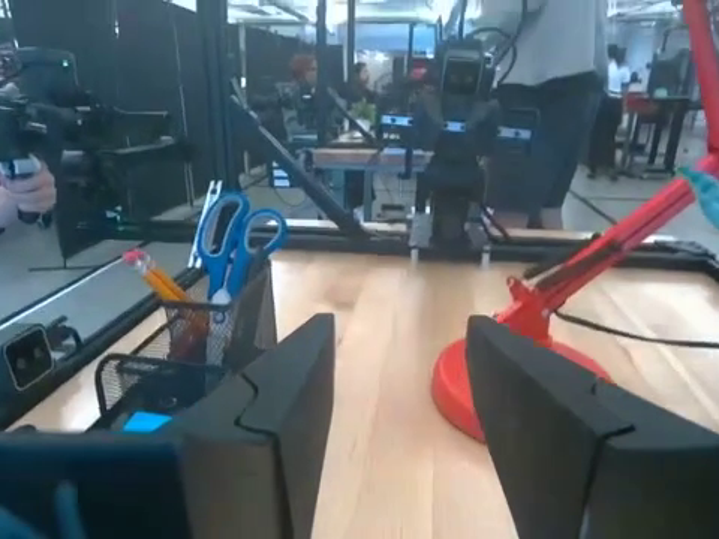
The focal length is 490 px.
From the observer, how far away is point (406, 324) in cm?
54.6

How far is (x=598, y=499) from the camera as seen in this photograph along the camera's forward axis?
0.061 meters

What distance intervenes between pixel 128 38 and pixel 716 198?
8.129 feet

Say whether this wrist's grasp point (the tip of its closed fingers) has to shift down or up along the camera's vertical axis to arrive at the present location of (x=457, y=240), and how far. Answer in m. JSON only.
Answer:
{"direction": "up", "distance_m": 0.064}

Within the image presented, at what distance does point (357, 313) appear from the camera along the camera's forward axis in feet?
1.871

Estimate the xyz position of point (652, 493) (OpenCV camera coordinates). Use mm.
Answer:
(31, 24, 52)

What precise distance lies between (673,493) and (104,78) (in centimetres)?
250.9

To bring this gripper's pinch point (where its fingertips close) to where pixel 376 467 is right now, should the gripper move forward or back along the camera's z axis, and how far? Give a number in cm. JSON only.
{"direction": "forward", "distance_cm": 22.7}

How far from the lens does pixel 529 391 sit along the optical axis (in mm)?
77

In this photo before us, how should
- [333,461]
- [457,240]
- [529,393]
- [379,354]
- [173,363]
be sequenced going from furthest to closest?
[457,240]
[379,354]
[173,363]
[333,461]
[529,393]

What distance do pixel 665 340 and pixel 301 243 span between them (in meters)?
0.515

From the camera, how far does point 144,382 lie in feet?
1.199

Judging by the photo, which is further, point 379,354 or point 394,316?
point 394,316

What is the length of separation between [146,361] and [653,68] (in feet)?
15.618

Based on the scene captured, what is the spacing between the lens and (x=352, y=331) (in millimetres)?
528

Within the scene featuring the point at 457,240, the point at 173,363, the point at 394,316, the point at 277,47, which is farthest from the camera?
the point at 277,47

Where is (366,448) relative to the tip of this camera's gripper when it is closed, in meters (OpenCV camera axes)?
(-0.004, 0.110, 0.245)

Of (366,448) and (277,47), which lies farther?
(277,47)

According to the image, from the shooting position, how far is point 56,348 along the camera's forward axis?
17.68 inches

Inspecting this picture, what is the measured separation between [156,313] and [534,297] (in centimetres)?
42.2

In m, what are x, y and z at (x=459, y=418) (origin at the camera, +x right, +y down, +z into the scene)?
(0.075, 0.113, 0.371)

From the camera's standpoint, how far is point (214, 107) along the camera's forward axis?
0.707 meters

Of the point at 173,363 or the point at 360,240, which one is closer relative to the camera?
the point at 173,363

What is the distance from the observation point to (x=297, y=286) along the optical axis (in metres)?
0.645

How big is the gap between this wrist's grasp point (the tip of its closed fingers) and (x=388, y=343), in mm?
399

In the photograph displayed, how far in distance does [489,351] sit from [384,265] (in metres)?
0.634

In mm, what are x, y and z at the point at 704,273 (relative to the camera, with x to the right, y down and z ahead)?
(496, 5, 707)
